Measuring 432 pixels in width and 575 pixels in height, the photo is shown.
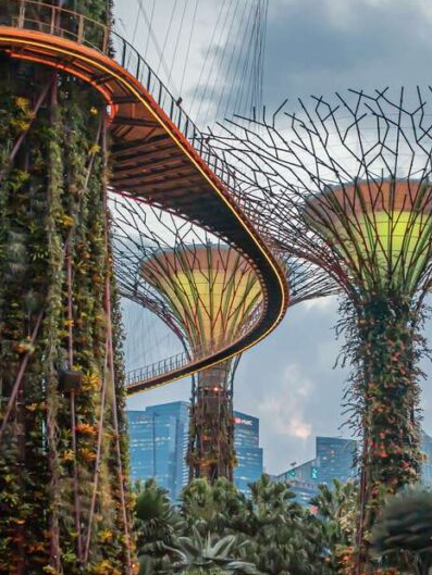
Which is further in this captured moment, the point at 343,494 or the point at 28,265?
the point at 343,494

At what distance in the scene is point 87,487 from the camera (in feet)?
67.3

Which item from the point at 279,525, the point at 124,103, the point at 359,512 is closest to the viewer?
the point at 124,103

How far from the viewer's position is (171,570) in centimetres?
2944

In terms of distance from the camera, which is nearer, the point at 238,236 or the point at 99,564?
the point at 99,564

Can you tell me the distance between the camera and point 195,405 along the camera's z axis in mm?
48756

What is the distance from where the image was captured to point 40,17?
22.1 m

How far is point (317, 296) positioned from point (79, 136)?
20.4m

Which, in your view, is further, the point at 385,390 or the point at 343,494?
the point at 343,494

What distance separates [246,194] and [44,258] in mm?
11050

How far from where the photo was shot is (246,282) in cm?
4635

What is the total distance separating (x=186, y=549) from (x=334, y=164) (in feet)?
38.9

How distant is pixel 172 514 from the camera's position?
112ft

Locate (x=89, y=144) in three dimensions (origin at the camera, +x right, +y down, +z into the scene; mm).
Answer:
(-2709, -3091, 22668)

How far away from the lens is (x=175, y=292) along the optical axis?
150 feet

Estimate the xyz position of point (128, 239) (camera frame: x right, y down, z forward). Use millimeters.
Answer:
(-3359, -1851, 40644)

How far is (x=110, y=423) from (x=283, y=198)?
10890mm

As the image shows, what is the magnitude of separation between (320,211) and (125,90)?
9.88 metres

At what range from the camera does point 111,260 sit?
23487 millimetres

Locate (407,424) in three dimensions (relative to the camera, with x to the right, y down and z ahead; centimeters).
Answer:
(556, 399, 2994)

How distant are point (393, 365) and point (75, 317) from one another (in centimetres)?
1215

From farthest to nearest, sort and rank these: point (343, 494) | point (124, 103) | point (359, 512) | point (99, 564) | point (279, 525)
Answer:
point (343, 494), point (279, 525), point (359, 512), point (124, 103), point (99, 564)

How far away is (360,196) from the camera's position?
29597 millimetres
